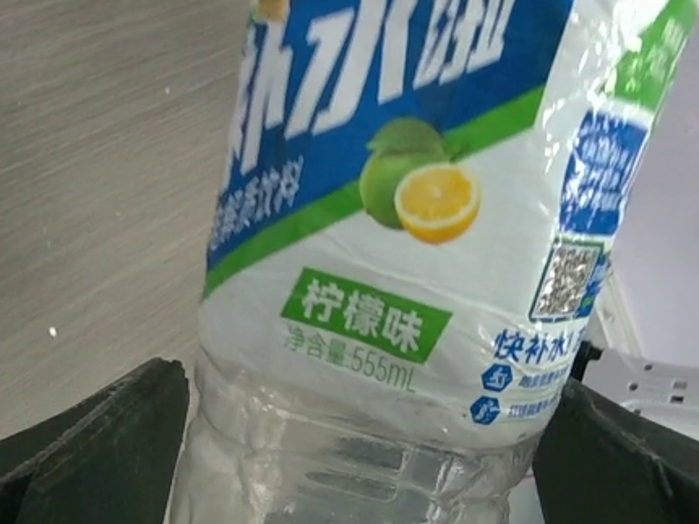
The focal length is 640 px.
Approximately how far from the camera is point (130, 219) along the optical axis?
1.340 feet

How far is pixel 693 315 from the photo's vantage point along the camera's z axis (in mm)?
745

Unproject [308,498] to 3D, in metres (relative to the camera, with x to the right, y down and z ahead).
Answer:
(-0.007, 0.043, 0.113)

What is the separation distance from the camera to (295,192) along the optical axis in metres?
0.095

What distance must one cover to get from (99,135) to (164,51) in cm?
7.7

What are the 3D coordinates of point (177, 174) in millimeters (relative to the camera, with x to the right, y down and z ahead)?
(-114, -58, 431)

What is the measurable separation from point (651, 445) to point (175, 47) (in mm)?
420

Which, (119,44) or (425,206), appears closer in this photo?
(425,206)

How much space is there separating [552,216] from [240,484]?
0.072 meters

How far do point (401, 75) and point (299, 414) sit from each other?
57 millimetres

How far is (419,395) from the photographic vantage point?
101mm

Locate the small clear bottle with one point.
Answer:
(415, 226)

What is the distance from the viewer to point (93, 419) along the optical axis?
104mm

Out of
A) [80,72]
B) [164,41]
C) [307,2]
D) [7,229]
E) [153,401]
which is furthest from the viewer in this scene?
[164,41]

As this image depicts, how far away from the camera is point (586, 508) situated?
0.105 metres

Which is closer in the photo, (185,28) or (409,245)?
(409,245)

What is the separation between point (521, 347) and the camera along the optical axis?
0.312 ft

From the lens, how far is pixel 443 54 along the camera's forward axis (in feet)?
0.285
